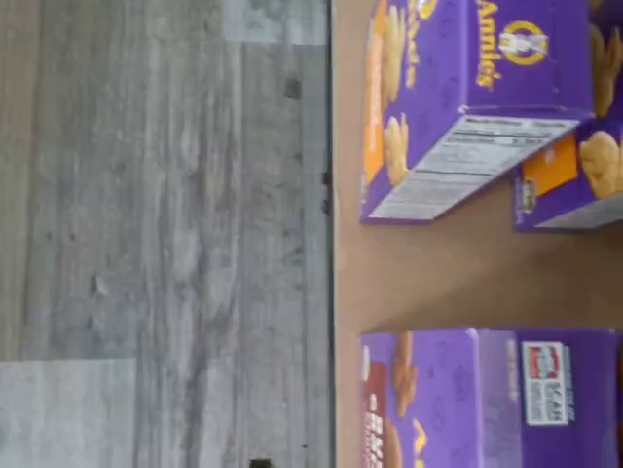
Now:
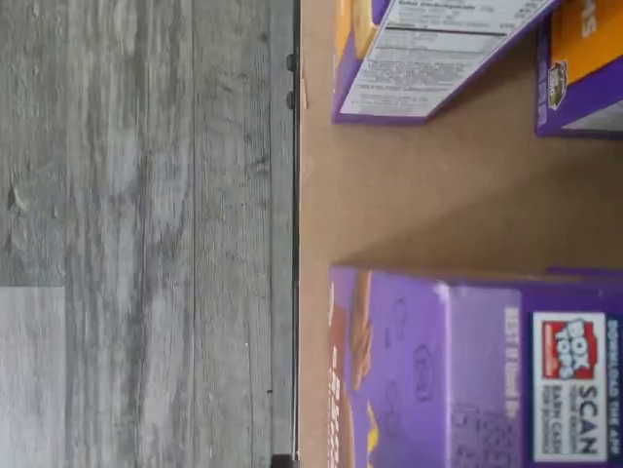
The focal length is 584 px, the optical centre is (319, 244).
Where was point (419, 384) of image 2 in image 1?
[458, 390]
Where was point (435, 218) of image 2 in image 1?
[441, 296]
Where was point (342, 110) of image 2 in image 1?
[370, 215]
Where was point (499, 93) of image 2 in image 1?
[485, 200]
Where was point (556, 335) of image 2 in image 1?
[535, 355]
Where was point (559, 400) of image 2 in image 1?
[539, 390]
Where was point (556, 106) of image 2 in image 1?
[529, 211]
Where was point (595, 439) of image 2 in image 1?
[560, 412]
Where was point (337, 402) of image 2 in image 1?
[379, 435]
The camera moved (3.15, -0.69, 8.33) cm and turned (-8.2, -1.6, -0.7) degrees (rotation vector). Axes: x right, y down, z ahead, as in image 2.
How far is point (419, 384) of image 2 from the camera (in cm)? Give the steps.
Same point in image 1: (458, 390)
Lens distortion: small
Without the rotation = (458, 390) rotated by (8.2, 1.6, 0.7) degrees = (470, 306)
Disparity in y = 306 - 384 = -78 px
Pixels from centre = 306 - 244 = 62 px
Depth = (focal length × move down - pixels from centre × move ahead) / disparity = (584 × (-0.69) - 62 × 8.33) / (-78) = (-402.96 - 516.46) / (-78) = -919.42 / (-78) = 11.8 cm
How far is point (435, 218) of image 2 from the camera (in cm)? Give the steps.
Same point in image 1: (441, 296)
Lens distortion: small
Without the rotation = (441, 296) rotated by (8.2, 1.6, 0.7) degrees = (458, 214)
Disparity in x = 458 - 435 = 23 px
Pixels from centre = 458 - 319 = 139 px
Depth = (focal length × move right - pixels from centre × move ahead) / disparity = (584 × 3.15 - 139 × 8.33) / 23 = (1839.6 - 1157.87) / 23 = 681.73 / 23 = 29.6 cm
